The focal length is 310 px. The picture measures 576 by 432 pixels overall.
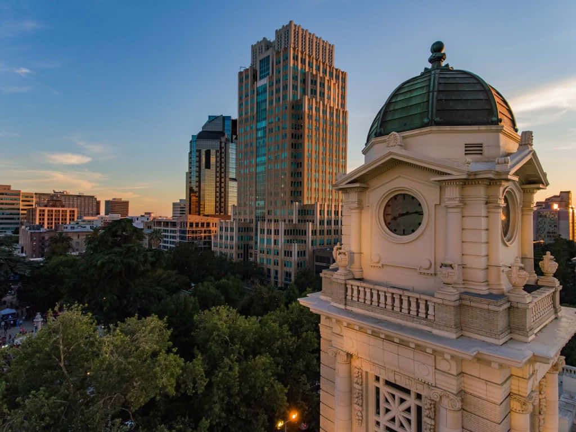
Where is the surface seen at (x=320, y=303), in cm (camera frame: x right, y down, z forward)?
(118, 319, 1140)

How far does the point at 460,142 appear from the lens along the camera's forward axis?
9523 mm

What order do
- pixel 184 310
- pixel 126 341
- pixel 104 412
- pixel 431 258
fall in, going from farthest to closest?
pixel 184 310
pixel 126 341
pixel 104 412
pixel 431 258

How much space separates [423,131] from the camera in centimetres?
973

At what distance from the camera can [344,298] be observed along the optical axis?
10.6m

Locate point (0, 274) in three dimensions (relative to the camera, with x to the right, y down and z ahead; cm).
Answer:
(-3940, 797, 4278)

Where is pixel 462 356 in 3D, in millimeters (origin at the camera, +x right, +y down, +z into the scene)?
(4092, 3302, 7320)

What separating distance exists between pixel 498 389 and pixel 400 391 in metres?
2.72

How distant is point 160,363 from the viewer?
1703cm

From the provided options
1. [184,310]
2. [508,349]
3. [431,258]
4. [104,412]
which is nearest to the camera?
[508,349]

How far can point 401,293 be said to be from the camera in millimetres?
9008

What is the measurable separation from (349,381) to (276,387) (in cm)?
1176

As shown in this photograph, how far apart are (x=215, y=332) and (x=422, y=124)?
62.6ft

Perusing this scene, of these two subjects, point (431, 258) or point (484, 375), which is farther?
point (431, 258)

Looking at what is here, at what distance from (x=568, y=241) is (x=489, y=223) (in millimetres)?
95593

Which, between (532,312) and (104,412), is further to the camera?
(104,412)

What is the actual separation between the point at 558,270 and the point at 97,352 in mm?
63155

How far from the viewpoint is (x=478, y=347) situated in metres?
7.40

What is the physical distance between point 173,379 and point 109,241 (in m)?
26.5

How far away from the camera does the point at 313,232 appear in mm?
78938

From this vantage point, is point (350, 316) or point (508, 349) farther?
point (350, 316)

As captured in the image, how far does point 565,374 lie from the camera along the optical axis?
22.0m

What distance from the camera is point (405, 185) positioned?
9.84 m
